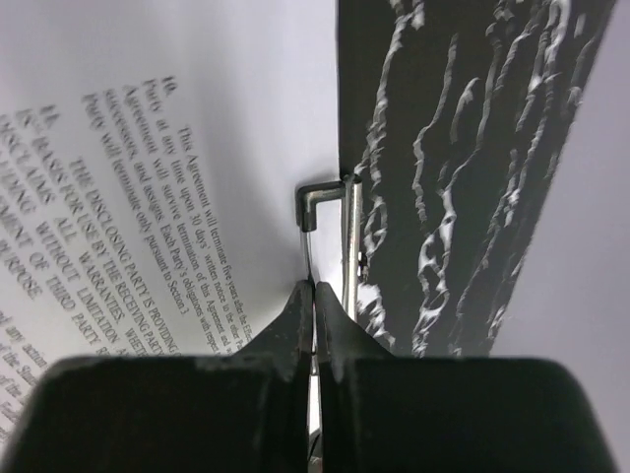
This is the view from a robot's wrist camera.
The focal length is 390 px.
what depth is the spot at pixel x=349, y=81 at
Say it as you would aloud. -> one hundred twenty-eight millimetres
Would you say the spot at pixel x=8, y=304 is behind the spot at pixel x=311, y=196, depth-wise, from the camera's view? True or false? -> false
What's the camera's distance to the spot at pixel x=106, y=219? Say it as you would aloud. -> ninety-five millimetres
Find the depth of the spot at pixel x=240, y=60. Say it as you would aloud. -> ninety-eight millimetres
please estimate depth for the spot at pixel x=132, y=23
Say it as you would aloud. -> eighty-one millimetres
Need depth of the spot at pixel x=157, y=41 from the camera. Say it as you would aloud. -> eighty-five millimetres
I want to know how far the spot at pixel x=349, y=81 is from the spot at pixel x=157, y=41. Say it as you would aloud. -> sixty-three millimetres
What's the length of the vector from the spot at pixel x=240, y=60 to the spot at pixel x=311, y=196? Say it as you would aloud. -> forty-five millimetres
